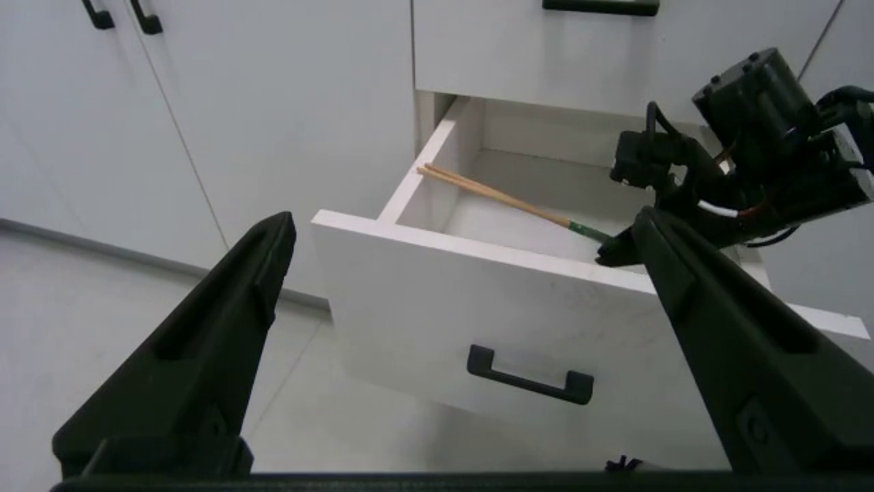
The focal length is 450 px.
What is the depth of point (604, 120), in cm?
64.8
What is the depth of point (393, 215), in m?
0.42
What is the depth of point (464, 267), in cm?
32.7
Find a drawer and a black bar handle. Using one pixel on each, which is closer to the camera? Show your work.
Drawer: pixel (508, 49), depth ≈ 46.7 cm
Black bar handle: pixel (101, 22), depth ≈ 57.4 cm
Comparison: 46.7 < 57.4
Closer to the camera: drawer
